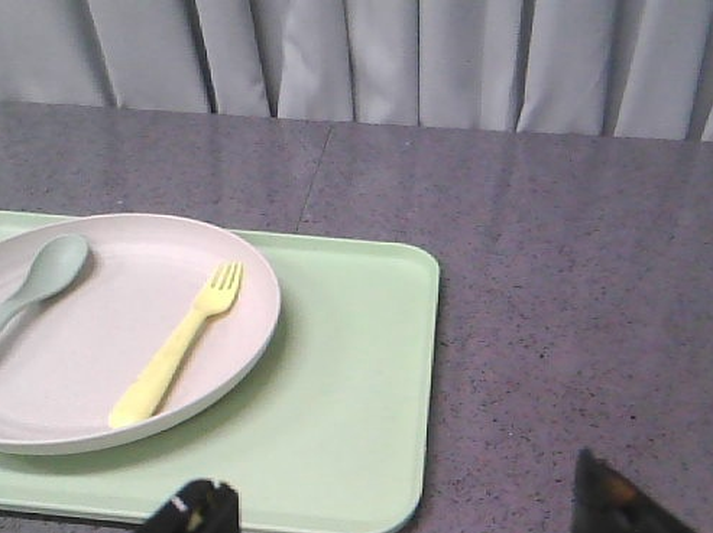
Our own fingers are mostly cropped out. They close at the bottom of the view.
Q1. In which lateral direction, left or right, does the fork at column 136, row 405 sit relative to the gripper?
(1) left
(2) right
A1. (1)

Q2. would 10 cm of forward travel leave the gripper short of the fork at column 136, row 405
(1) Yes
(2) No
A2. (1)

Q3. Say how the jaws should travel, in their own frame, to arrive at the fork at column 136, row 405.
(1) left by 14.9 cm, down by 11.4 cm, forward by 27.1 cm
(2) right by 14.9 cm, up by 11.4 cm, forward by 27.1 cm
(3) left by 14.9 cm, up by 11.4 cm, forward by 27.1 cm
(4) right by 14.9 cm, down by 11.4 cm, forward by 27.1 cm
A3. (1)

